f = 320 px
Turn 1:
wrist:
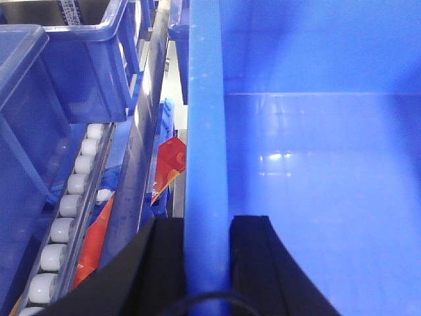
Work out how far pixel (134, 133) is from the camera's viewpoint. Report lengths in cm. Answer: 48.5 centimetres
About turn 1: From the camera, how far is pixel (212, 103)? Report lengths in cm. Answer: 14.9 centimetres
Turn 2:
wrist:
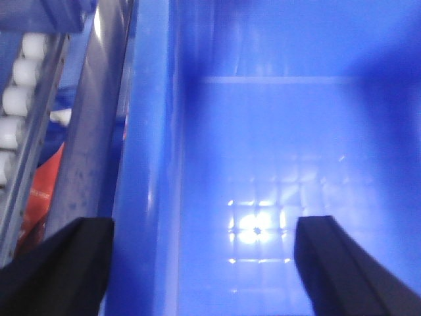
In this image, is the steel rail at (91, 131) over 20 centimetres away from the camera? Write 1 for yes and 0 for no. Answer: 1
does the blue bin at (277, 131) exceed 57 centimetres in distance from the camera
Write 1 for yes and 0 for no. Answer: 0
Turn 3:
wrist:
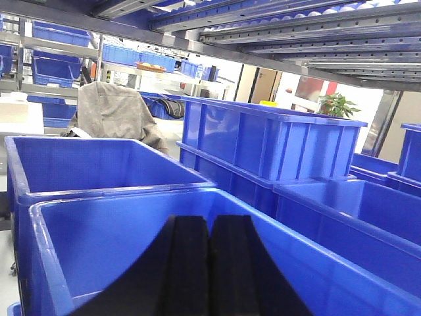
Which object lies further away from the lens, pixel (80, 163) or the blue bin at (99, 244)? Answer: Pixel (80, 163)
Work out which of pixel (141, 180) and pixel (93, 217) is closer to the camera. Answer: Pixel (93, 217)
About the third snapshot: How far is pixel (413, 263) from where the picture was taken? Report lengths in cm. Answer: 46.3 centimetres
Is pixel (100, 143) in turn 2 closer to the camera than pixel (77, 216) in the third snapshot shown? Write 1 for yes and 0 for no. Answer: 1
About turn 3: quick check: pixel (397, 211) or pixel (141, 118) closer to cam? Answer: Pixel (397, 211)
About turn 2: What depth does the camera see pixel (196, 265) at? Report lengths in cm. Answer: 26.9 centimetres
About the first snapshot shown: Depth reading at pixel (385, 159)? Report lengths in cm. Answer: 30.7 centimetres
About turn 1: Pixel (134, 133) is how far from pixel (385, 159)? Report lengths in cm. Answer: 33.0 centimetres
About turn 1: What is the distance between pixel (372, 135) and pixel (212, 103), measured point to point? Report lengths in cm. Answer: 23.3 centimetres
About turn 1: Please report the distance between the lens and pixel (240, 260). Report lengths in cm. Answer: 8.6 centimetres
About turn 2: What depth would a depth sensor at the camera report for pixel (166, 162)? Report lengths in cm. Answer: 17.2 centimetres
